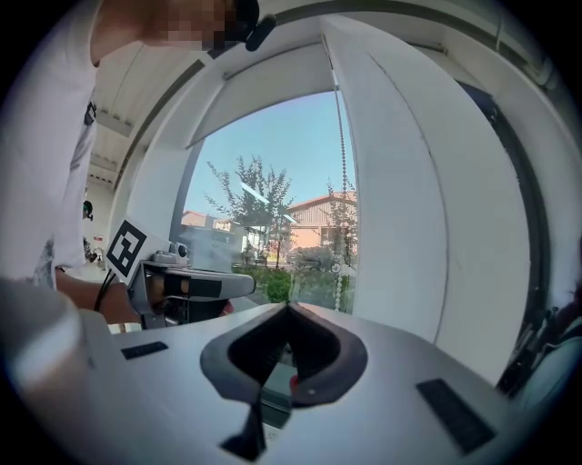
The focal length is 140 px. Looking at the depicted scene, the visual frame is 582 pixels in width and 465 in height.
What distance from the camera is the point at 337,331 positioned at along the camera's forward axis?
62 mm

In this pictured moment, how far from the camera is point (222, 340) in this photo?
0.051 meters

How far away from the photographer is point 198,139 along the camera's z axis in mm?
518

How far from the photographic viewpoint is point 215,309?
0.555 feet

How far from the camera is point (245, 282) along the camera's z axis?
5.87 inches

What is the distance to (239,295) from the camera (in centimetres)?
14.5

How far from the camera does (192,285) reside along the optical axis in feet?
0.393

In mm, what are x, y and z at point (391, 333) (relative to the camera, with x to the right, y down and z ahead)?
(51, 52, 52)

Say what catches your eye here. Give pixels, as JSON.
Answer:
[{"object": "roller blind", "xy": [273, 92]}, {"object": "white pillar", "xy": [409, 201]}, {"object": "window", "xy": [273, 209]}]

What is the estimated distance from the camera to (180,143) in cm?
51.6
